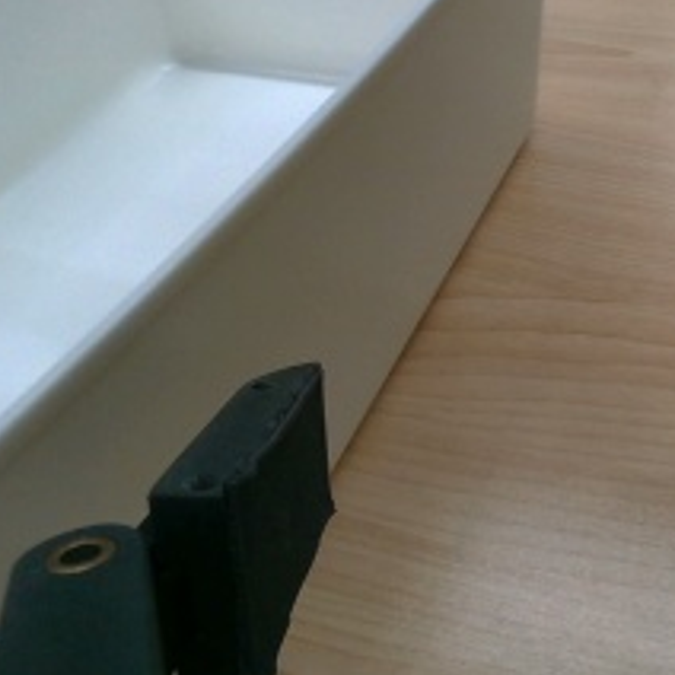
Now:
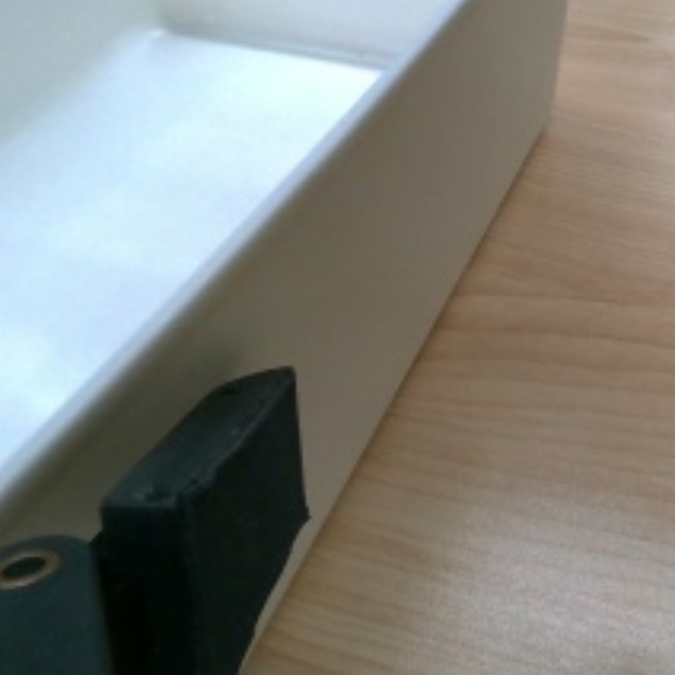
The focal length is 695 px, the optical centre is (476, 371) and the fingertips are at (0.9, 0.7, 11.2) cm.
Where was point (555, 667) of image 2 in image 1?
[525, 637]
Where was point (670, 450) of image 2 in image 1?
[639, 436]
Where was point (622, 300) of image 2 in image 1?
[597, 299]
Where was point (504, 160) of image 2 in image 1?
[485, 168]
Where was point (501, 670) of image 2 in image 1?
[474, 640]
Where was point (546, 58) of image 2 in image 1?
[524, 65]
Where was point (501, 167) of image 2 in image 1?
[482, 175]
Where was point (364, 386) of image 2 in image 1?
[344, 380]
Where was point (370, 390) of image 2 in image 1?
[352, 384]
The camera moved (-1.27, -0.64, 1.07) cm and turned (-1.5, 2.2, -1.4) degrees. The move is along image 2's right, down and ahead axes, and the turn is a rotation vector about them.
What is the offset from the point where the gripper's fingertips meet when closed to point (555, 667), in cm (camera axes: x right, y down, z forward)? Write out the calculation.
Same point in image 1: (525, 637)
Lens distortion: small
Without the rotation = (525, 637) rotated by (1.5, -2.2, 1.4) degrees = (492, 617)
Shift in x = 492 - 555 = -63 px
Pixels from centre = 492 - 476 = 16 px
Depth = (focal length * move right - pixels from centre * move ahead) / shift = (695 * (-1.27) - 16 * 1.07) / (-63) = (-882.65 - 17.12) / (-63) = -899.77 / (-63) = 14.3 cm
Right of the camera = (x - centre x) * depth / focal length = (555 - 476) * 14.3 / 695 = 1.6 cm
Down from the camera = (y - centre y) * depth / focal length = (667 - 371) * 14.3 / 695 = 6.1 cm
Offset = (right, down, depth) - fingertips = (1.6, 6.1, 14.3) - (0.9, 0.7, 11.2) = (0.7, 5.4, 3.1) cm
Between the fingers? no
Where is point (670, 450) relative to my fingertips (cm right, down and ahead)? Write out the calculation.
Same point in image 1: (639, 436)
Lens distortion: small
Without the rotation = (639, 436) rotated by (1.5, -2.2, 1.4) degrees = (609, 421)
Shift in x = 609 - 670 = -61 px
Pixels from centre = 609 - 476 = 133 px
Depth = (focal length * move right - pixels from centre * move ahead) / shift = (695 * (-1.27) - 133 * 1.07) / (-61) = (-882.65 - 142.31) / (-61) = -1024.96 / (-61) = 16.8 cm
Right of the camera = (x - centre x) * depth / focal length = (670 - 476) * 16.8 / 695 = 4.7 cm
Down from the camera = (y - centre y) * depth / focal length = (450 - 371) * 16.8 / 695 = 1.9 cm
Offset = (right, down, depth) - fingertips = (4.7, 1.9, 16.8) - (0.9, 0.7, 11.2) = (3.8, 1.2, 5.6) cm
Between the fingers? no
